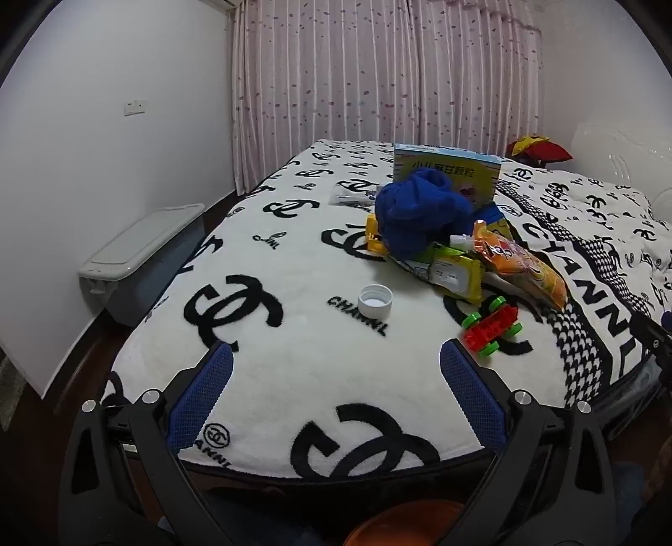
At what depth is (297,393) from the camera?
0.19 m

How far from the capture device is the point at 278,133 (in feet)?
6.89

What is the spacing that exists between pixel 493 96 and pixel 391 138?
3.753ft

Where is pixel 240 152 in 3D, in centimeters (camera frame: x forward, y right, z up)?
(214.8, -93.0, 114.7)

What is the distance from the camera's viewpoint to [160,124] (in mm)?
1116

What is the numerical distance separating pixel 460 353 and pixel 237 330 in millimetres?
204

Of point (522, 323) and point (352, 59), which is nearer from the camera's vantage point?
point (522, 323)

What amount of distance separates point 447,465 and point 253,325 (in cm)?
21.9

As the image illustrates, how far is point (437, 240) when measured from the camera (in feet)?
0.87

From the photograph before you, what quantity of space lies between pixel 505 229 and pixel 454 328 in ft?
0.48

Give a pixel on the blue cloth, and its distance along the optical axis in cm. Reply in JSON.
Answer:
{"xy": [420, 210], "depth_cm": 22.5}

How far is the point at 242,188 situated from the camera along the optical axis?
234.9 centimetres

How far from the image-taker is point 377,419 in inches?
6.90

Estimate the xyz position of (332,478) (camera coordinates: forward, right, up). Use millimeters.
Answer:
(157, -5, -162)

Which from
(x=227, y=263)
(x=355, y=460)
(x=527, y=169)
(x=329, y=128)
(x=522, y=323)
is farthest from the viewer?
(x=329, y=128)

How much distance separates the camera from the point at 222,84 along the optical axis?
65.33 inches

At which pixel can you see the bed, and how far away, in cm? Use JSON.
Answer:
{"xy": [294, 378], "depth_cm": 19.7}

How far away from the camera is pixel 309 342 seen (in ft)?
0.72

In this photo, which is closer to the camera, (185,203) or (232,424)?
(232,424)
